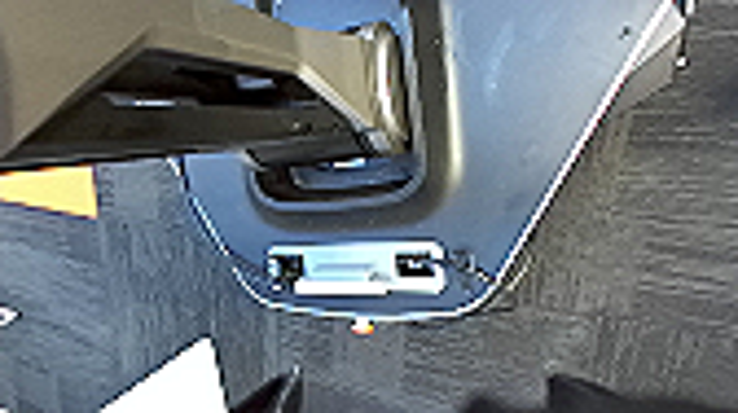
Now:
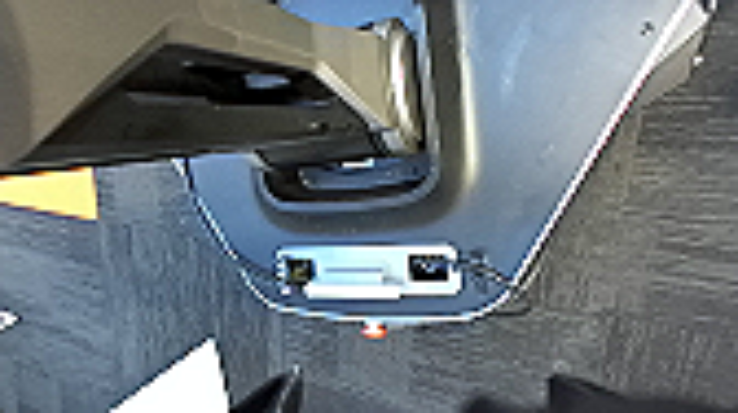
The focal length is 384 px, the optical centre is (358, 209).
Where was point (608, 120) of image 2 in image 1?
[586, 125]
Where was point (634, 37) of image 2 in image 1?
[613, 41]
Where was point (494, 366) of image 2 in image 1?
[488, 366]
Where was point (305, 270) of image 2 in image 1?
[296, 266]
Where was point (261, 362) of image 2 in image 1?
[257, 358]
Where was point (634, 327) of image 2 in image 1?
[625, 327]
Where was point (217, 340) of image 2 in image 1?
[212, 336]
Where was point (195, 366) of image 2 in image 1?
[191, 362]
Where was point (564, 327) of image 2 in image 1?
[555, 327]
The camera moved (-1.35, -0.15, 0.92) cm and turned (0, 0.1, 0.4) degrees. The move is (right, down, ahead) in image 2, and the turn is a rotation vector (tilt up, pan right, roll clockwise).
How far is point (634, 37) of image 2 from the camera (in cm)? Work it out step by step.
Match in image 1: (613, 41)
Lens distortion: small
Without the rotation = (613, 41) rotated by (0, -0.1, -0.4) degrees = (611, 39)
Parallax in x = 611 - 634 = -23 px
Pixels from centre = 611 - 358 = 253 px
Depth = (focal length · move right - pixels from centre · move ahead) / parallax = (384 · (-1.35) - 253 · 0.92) / (-23) = (-518.4 - 232.76) / (-23) = -751.16 / (-23) = 32.7 cm
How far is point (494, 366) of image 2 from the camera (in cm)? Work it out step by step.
Match in image 1: (488, 366)
Lens distortion: small
Without the rotation = (488, 366) rotated by (0, -0.1, -0.4) degrees = (488, 365)
Parallax in x = 488 - 494 = -6 px, too small to triangulate
Depth by eye ≈ 75.5 cm
